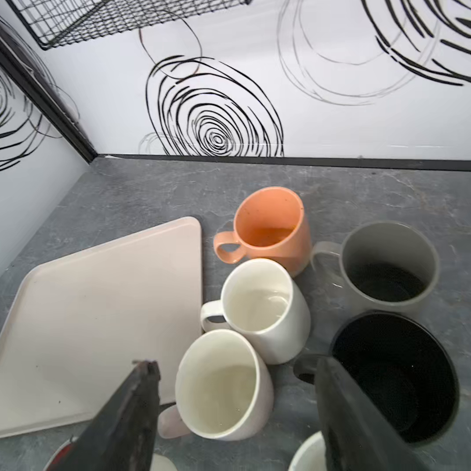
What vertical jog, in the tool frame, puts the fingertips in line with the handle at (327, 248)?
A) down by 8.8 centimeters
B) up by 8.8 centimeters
A)

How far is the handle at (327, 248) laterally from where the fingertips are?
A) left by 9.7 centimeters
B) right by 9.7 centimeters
B)

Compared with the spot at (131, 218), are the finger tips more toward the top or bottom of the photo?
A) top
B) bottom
B)

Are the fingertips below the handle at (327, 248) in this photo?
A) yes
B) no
A)

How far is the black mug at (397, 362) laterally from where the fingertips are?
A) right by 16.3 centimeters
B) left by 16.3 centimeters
A)

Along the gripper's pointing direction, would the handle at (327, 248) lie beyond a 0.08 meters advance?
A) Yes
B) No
A)

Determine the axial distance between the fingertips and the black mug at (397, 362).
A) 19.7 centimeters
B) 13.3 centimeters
B)

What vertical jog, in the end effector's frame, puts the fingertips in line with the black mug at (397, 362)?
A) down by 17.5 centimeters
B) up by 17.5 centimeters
A)

